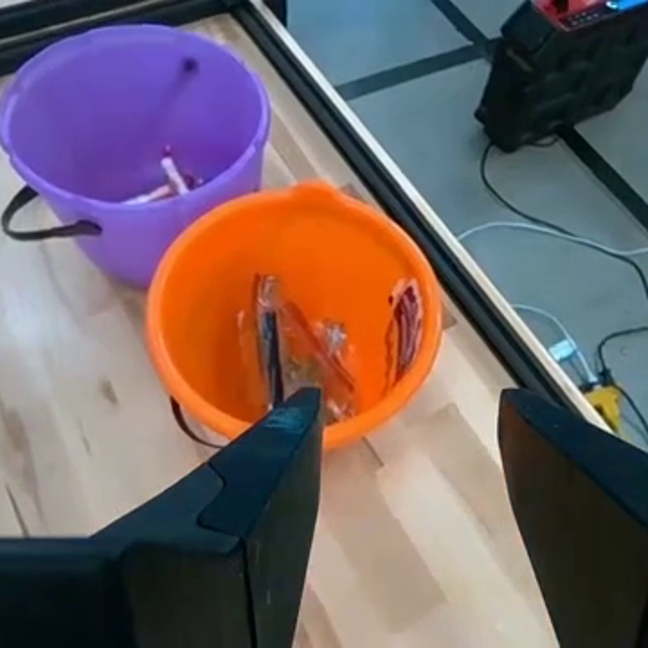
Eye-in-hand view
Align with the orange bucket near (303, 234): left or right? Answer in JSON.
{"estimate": "left"}

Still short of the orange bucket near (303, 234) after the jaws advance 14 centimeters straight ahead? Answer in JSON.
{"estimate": true}

